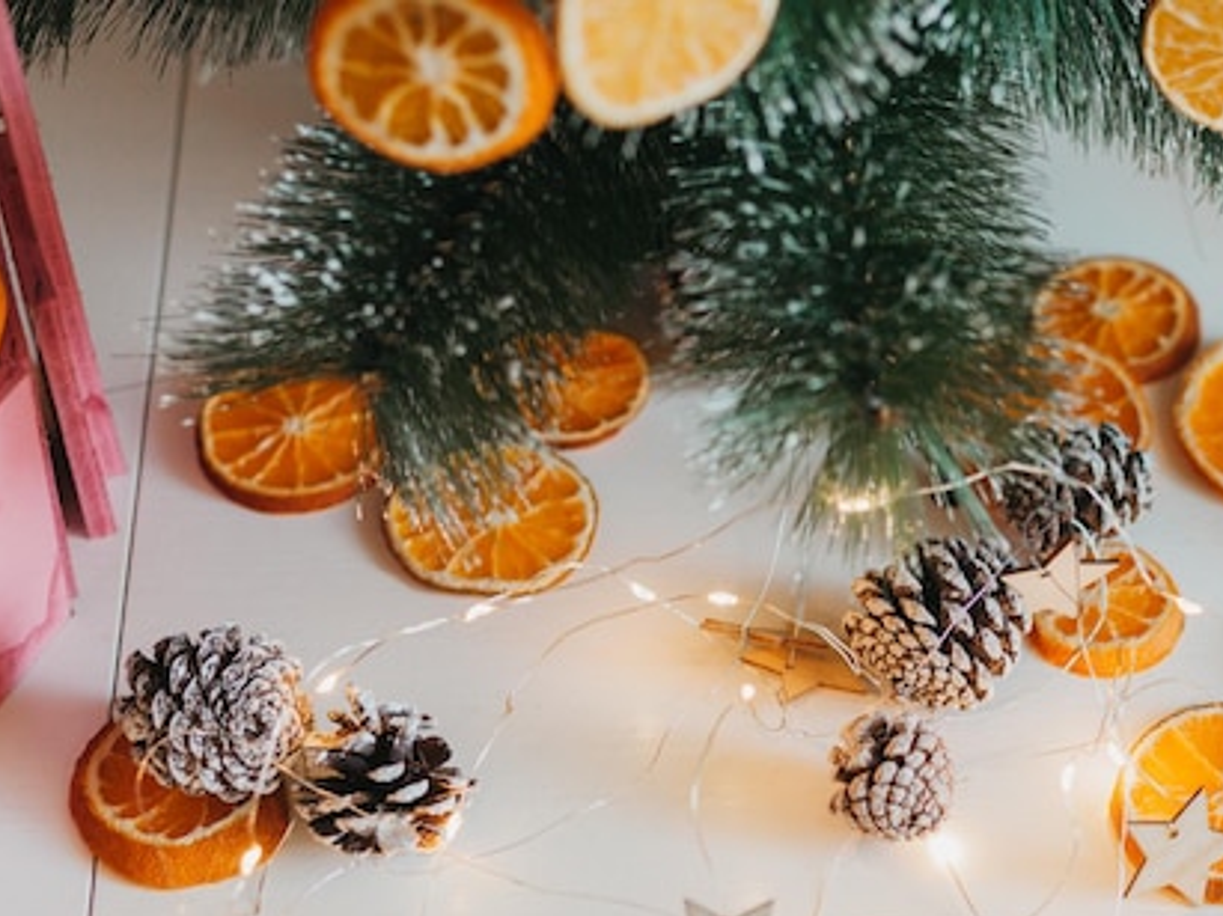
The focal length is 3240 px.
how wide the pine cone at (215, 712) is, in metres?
I'd estimate 0.049 m.
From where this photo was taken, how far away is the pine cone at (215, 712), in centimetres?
Approximately 83.8 cm.
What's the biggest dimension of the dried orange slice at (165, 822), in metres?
Roughly 0.056 m.
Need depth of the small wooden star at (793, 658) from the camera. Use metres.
The depth is 0.905 m.
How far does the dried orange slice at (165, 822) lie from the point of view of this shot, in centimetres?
It's roughly 86.2 cm from the lens.
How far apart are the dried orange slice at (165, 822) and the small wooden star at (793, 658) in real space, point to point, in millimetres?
My estimate is 177 mm.
